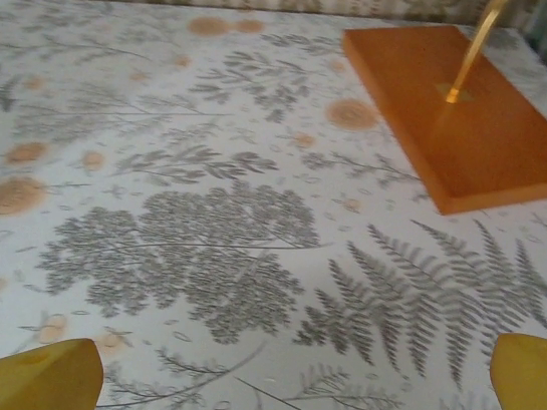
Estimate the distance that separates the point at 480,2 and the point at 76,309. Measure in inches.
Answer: The distance from the point at 480,2 to the point at 76,309 is 19.1in.
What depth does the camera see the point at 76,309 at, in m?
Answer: The camera sees the point at 76,309 at a depth of 0.201m.
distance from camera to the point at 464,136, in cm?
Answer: In this image, the depth of the point at 464,136 is roughly 28.0cm.
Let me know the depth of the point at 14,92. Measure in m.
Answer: The point at 14,92 is at a depth of 0.308m.
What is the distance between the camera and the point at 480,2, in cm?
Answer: In this image, the depth of the point at 480,2 is roughly 42.4cm.
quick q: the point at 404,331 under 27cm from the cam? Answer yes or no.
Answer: yes
